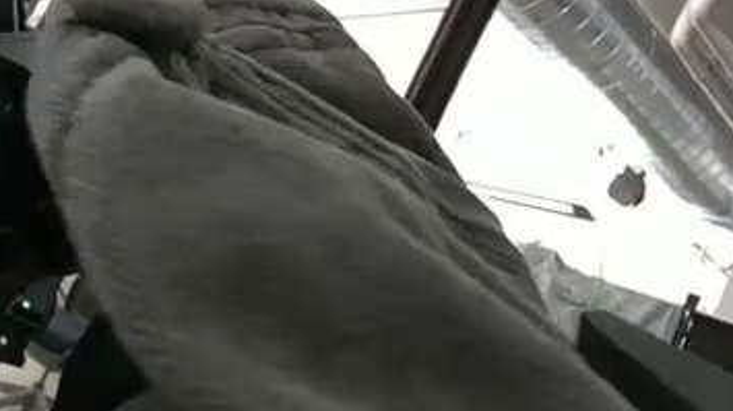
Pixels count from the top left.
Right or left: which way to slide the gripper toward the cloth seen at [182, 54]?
left

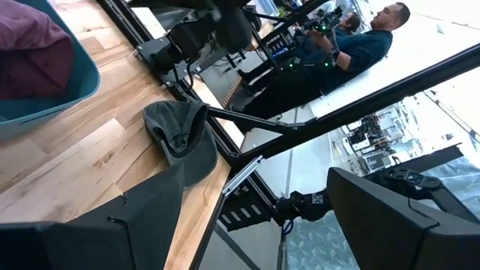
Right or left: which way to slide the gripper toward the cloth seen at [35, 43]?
left

